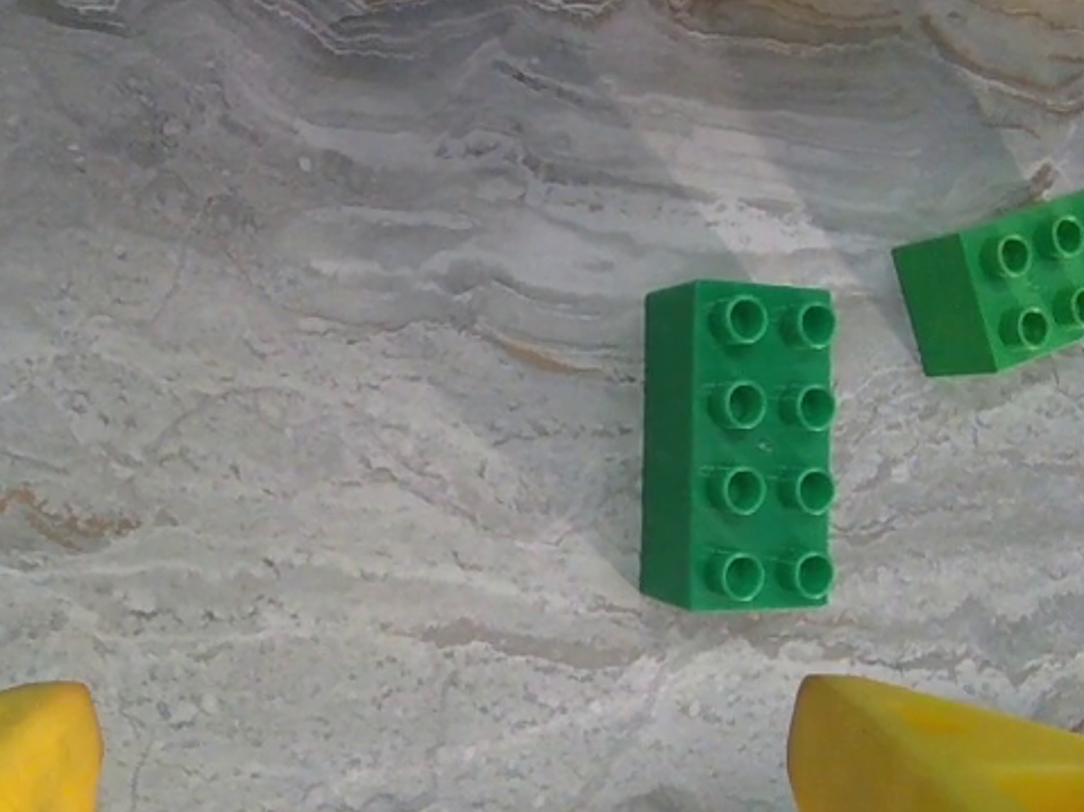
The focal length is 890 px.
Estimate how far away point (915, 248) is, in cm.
20.0
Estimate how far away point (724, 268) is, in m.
0.193
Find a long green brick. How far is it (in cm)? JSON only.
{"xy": [738, 445], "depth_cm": 17.1}
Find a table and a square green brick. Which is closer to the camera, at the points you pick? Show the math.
Table: pixel (146, 305), depth: about 16.0 cm
Square green brick: pixel (1030, 277), depth: about 19.2 cm
Depths: 16.0 < 19.2
Closer to the camera: table
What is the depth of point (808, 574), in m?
0.174
